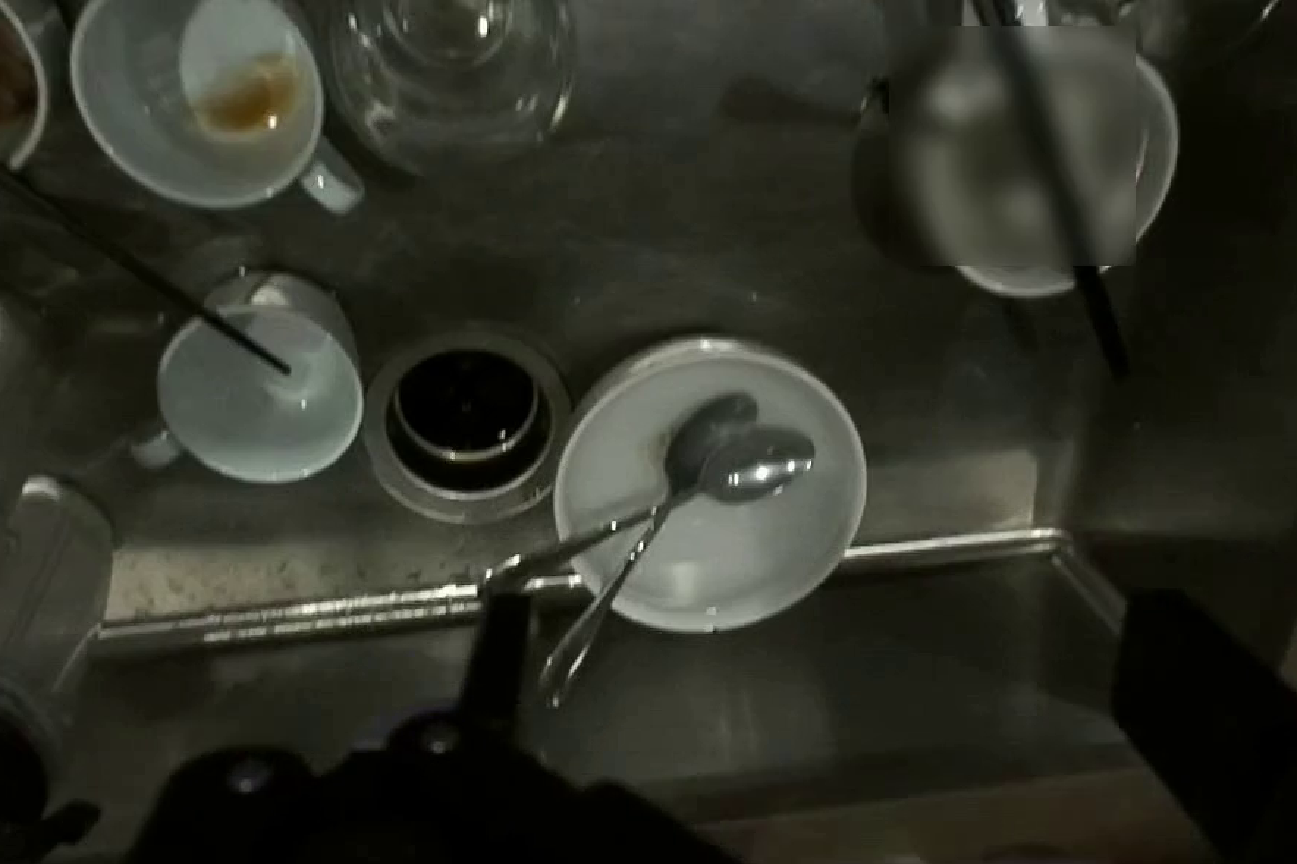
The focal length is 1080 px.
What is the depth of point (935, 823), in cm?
52.2
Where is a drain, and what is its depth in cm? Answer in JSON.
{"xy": [467, 398], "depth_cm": 60.4}
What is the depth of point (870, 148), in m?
0.512
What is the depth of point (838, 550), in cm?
58.5
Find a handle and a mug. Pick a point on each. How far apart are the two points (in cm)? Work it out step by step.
Handle: at (329, 181), depth ≈ 50.1 cm
Mug: at (198, 93), depth ≈ 48.3 cm
Gap across the image ≈ 6.3 cm
Depth gap = 50.1 - 48.3 = 1.8 cm
Straight-line distance = √(gap across the image² + depth gap²) = √(6.3² + 1.8²) = 6.6 cm
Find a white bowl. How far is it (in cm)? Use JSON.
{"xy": [740, 559], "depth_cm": 61.7}
